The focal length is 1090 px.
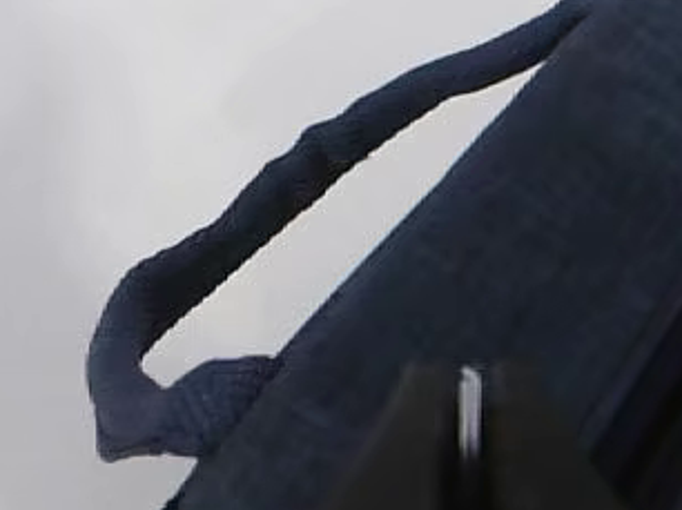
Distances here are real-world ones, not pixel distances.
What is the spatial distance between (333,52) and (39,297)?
15.9 centimetres

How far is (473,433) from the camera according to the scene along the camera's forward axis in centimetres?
10.1

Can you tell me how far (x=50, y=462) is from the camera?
1.302 feet

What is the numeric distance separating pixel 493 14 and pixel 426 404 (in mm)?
394

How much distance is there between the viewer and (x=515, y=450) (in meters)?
0.095

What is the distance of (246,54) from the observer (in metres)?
0.486

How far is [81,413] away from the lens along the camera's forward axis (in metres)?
0.404

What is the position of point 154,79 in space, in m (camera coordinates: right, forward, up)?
(-0.079, 0.483, 0.076)

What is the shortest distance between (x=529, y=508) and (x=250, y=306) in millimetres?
333

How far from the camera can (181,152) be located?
459 millimetres

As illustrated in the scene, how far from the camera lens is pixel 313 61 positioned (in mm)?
480

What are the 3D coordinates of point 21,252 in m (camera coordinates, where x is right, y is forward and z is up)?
(-0.123, 0.446, 0.001)

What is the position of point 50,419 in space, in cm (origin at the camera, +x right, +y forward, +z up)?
(-10.1, 40.5, -5.8)

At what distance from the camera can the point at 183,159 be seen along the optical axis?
457mm

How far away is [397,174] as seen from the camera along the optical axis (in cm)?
44.0

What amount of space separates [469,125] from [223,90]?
4.26 inches

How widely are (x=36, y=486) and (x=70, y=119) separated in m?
0.161
